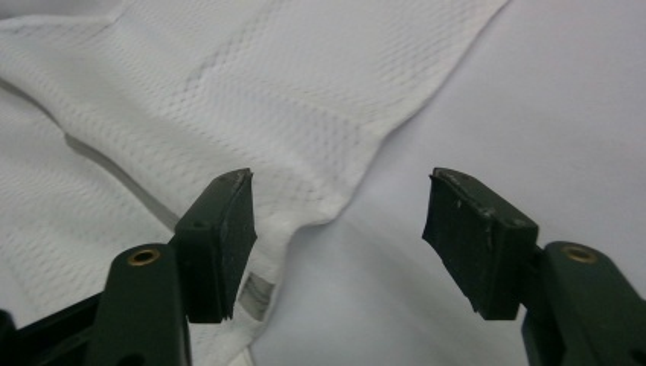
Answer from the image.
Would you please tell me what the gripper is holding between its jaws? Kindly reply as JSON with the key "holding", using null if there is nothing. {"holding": null}
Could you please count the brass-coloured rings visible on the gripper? There are two brass-coloured rings visible on the gripper.
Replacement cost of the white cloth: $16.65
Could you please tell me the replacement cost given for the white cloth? The replacement cost given for the white cloth is $16.65.
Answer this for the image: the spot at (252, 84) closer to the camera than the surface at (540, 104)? no
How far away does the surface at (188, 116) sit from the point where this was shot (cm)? 20.5 cm
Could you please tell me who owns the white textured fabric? I'm sorry, but I can't tell from the photo who owns the fabric.
